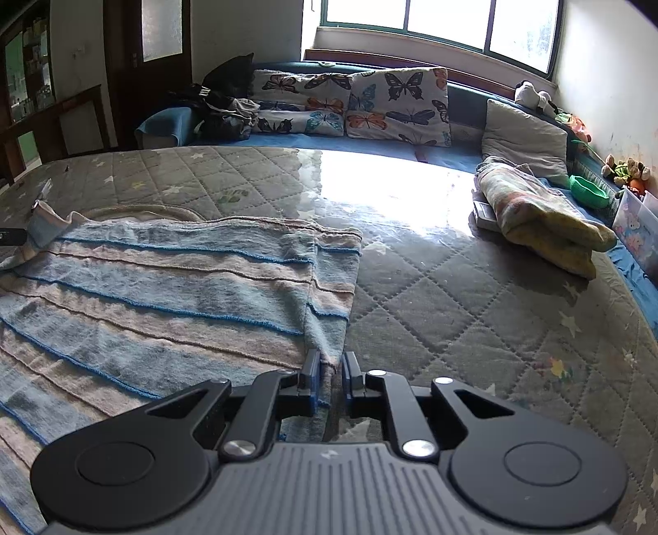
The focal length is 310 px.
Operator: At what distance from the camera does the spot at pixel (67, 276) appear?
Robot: about 0.210 m
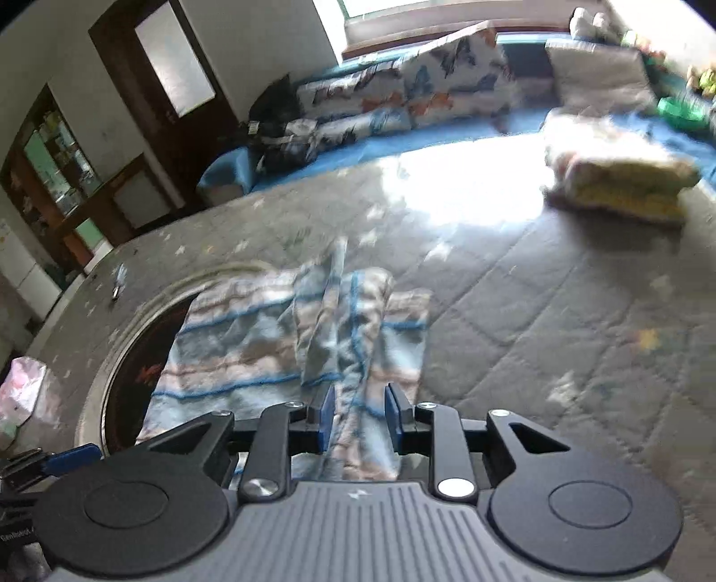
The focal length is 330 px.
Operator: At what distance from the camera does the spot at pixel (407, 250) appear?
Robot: about 0.286 m
